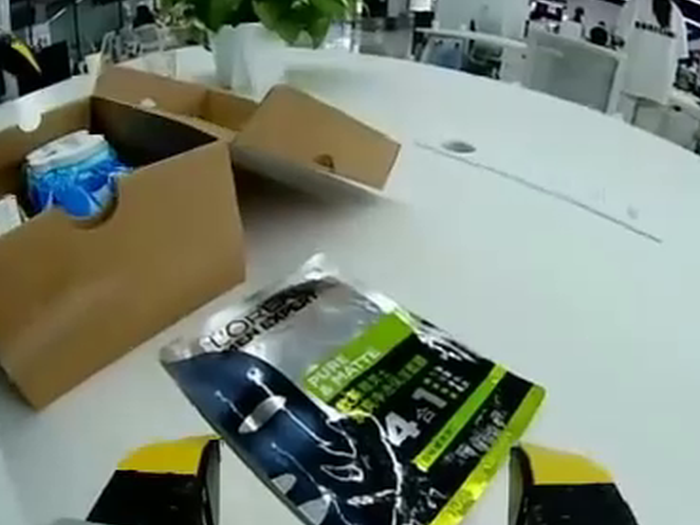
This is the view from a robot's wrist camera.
The surface at (257,31) lies at a distance from the box near (90,256) of about 24.2 inches.
The surface at (537,44) lies at a distance from the surface at (249,2) of about 57.5 inches.
The surface at (207,330) lies at a distance from the surface at (183,194) of about 2.9 inches.
The surface at (562,8) lies at a distance from the surface at (577,124) of about 248.9 inches.
The box near (90,256) is at a depth of 6.1 inches.
In this image, the depth of the surface at (207,330) is roughly 8.1 inches.
The z-distance from the camera to the surface at (257,31) is 24.1 inches.
In camera coordinates, the surface at (577,124) has a depth of 24.3 inches.
